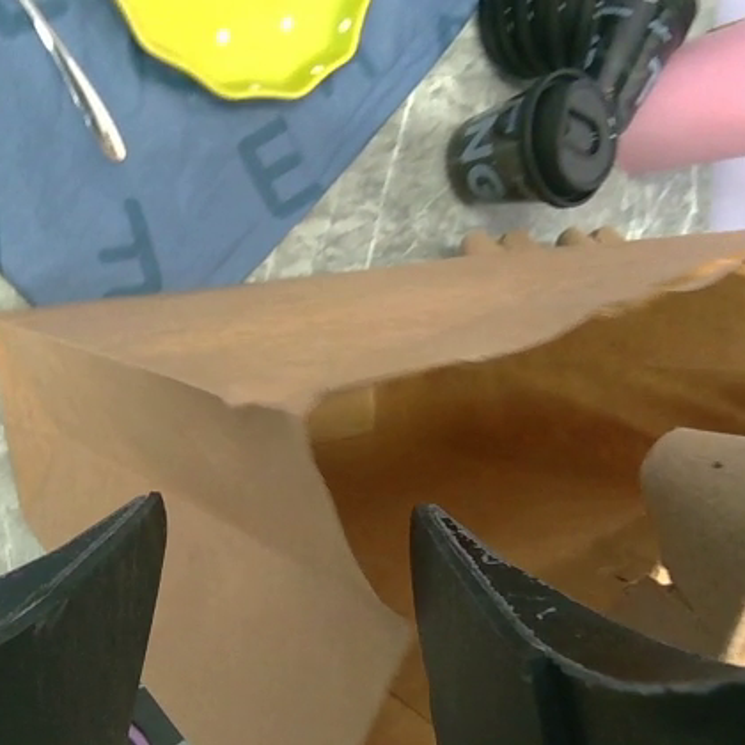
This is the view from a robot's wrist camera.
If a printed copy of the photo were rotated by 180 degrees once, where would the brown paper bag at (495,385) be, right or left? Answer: left
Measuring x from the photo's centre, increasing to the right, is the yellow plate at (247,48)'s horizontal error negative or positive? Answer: negative
